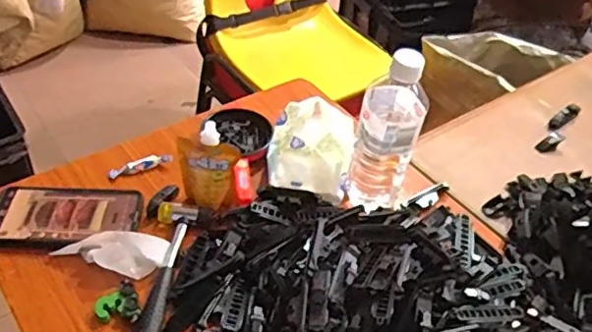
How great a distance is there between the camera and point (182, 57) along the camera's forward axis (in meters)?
2.074

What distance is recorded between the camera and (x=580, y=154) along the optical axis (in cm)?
82.9

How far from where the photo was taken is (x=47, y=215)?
659mm

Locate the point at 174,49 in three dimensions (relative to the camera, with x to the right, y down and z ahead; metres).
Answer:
(-0.442, -0.424, 2.114)

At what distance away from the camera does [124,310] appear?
57.5 cm

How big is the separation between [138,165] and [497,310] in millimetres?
455

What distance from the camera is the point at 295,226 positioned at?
64.6 centimetres

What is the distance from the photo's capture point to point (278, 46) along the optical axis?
57.39 inches

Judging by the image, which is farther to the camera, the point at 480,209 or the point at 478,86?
the point at 478,86

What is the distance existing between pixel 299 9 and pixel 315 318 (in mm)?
1050

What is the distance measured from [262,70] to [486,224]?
866mm

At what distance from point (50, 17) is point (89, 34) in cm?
24.8

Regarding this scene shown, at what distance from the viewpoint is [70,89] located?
1.891m

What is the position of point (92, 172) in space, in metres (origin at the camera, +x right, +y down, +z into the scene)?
(-0.259, 0.008, 0.739)

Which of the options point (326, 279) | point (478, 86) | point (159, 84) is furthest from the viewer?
point (159, 84)

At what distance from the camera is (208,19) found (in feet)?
4.318

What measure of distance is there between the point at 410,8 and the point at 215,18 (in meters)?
0.757

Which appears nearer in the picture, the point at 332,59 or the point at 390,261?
the point at 390,261

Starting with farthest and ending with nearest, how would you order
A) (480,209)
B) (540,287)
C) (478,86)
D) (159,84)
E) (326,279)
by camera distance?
(159,84)
(478,86)
(480,209)
(540,287)
(326,279)

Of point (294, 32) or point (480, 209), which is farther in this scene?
point (294, 32)

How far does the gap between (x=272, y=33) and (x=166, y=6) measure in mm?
790

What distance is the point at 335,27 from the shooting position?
149.9cm

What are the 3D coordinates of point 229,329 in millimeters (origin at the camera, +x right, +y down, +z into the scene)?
(-63, 156, 555)
